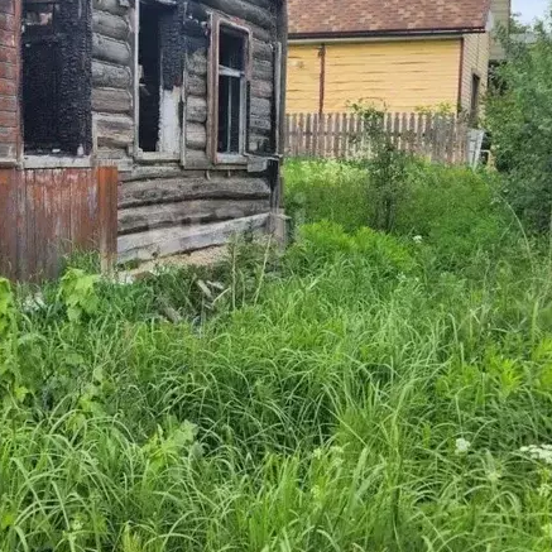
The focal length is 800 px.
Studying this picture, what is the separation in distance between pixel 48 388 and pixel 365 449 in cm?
153

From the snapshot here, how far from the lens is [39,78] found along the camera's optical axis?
22.1 ft

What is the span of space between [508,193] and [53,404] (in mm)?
7005

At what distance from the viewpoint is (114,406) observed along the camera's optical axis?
3.60m

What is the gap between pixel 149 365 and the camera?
4.12 m

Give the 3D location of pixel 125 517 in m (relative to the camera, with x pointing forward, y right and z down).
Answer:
(2.81, -0.52, 0.83)

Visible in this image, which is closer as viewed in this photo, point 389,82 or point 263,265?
point 263,265

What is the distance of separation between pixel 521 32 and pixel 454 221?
784 cm

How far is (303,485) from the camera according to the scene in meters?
3.07

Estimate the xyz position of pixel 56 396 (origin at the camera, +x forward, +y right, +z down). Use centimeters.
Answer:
(365, -100, 55)

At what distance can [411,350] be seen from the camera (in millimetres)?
4264

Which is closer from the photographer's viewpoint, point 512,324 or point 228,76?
point 512,324

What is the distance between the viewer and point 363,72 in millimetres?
19146

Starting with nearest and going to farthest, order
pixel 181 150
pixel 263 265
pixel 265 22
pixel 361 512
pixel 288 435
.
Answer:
1. pixel 361 512
2. pixel 288 435
3. pixel 263 265
4. pixel 181 150
5. pixel 265 22

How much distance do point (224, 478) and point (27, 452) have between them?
2.57 feet

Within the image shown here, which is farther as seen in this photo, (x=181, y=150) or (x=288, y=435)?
(x=181, y=150)

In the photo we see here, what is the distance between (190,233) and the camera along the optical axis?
8.07m

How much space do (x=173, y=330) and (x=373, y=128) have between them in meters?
6.02

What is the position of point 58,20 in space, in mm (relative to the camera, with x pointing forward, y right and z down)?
(6059, -1687, -1982)

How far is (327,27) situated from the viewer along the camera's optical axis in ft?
62.0

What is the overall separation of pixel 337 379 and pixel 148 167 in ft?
12.6

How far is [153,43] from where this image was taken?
7.99 meters

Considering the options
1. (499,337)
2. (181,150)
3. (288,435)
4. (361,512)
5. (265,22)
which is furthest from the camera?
(265,22)
